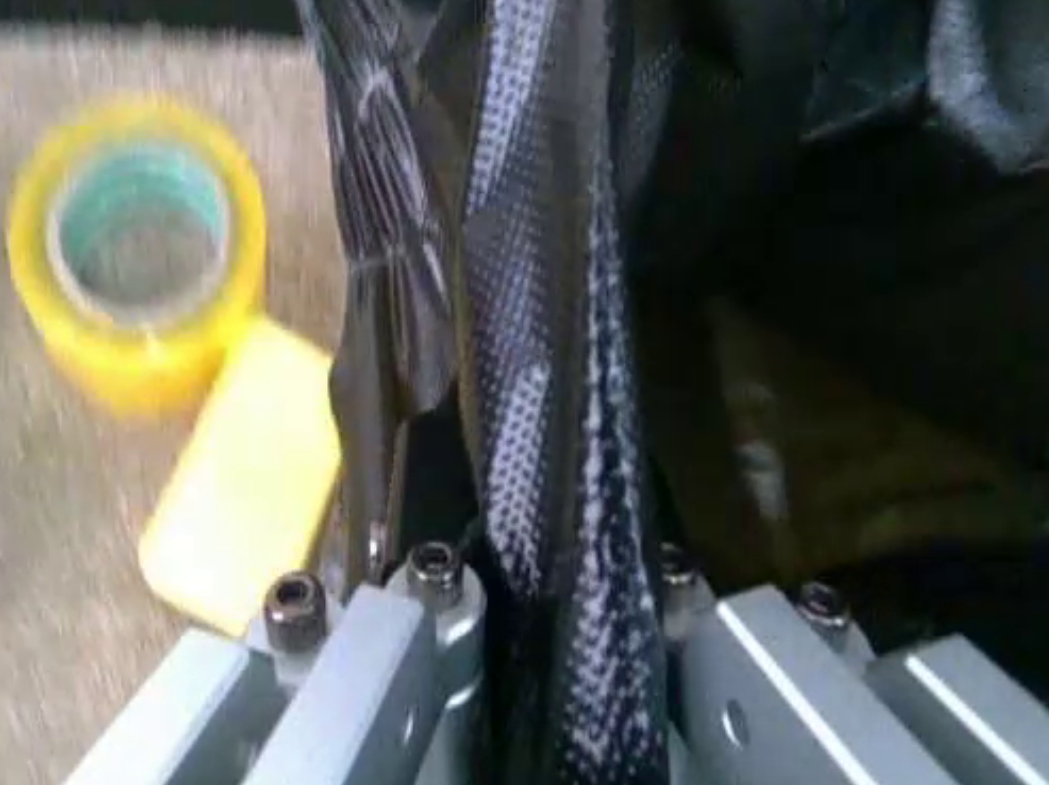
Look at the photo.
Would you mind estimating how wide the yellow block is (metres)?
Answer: 0.071 m
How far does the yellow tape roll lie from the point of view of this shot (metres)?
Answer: 0.372 m
